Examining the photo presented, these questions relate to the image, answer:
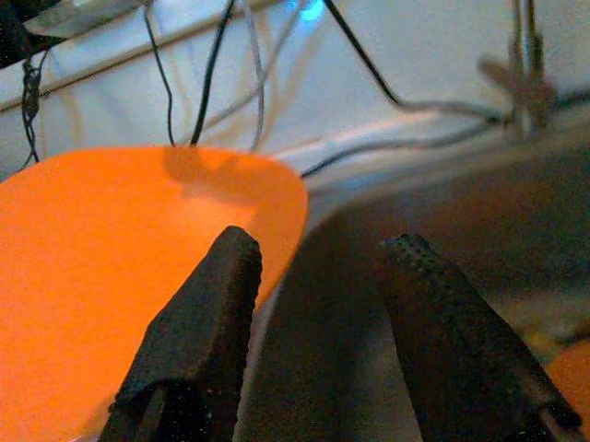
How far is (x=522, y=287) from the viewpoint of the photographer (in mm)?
372

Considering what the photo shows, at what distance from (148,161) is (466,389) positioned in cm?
28.0

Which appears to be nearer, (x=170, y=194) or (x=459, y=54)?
(x=170, y=194)

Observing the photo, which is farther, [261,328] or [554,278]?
[554,278]

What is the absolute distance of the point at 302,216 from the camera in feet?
0.682

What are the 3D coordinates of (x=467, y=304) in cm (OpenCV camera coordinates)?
(3.2, 1.6, 6.8)

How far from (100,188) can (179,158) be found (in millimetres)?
61

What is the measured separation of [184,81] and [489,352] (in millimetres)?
454

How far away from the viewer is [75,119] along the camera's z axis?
19.31 inches

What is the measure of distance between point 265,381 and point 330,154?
30.8cm

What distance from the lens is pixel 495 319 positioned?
0.215ft

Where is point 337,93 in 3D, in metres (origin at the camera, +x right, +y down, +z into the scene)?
(0.049, -0.142, 0.428)

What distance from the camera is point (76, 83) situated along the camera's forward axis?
47.1 centimetres

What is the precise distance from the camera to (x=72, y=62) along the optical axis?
444mm

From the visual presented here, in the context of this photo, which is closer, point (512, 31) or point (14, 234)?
point (14, 234)

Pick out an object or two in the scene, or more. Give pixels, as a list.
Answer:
- orange plate (120, 275)

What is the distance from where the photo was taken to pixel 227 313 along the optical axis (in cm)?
6.7

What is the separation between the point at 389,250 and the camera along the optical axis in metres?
0.095
